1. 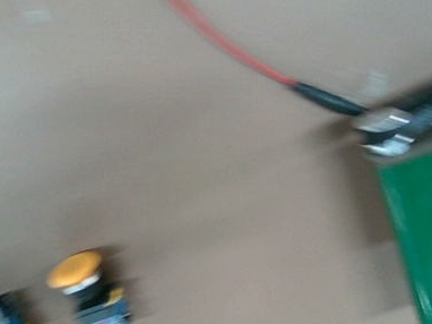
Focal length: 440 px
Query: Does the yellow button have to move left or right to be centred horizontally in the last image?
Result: right
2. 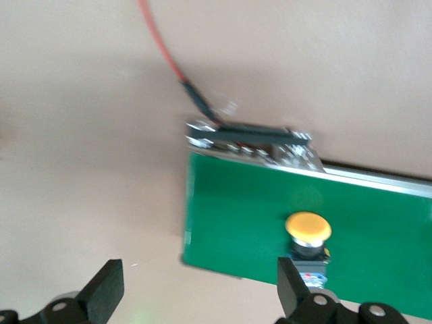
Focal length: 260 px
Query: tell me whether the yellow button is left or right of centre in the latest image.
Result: right
